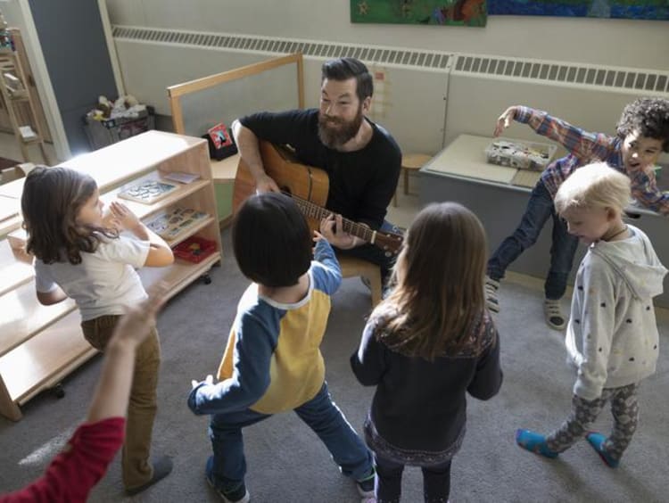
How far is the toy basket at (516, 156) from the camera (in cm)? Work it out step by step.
Opposite edges: (485, 150), (552, 158)
True span ≈ 35.5 cm
Apparent span = √((552 - 485)² + (158 - 150)²) = 67 px
Focal length ≈ 510 px
Depth = focal length × true span / apparent span = 510 × 35.5 / 67 = 270.2 cm
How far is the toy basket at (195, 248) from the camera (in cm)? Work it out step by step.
Opposite edges: (177, 259), (210, 239)
True span ≈ 20.8 cm
Apparent span = √((210 - 177)² + (259 - 239)²) = 39 px
Depth = focal length × true span / apparent span = 510 × 20.8 / 39 = 272.0 cm
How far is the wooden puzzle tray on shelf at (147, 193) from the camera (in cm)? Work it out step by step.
Opposite edges: (118, 195), (177, 185)
True span ≈ 28.2 cm
Apparent span = √((177 - 118)² + (195 - 185)²) = 60 px
Depth = focal length × true span / apparent span = 510 × 28.2 / 60 = 239.7 cm
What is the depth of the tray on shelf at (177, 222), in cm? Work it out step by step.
Opposite edges: (145, 222), (208, 215)
True span ≈ 32.3 cm
Apparent span = √((208 - 145)² + (222 - 215)²) = 63 px
Depth = focal length × true span / apparent span = 510 × 32.3 / 63 = 261.5 cm
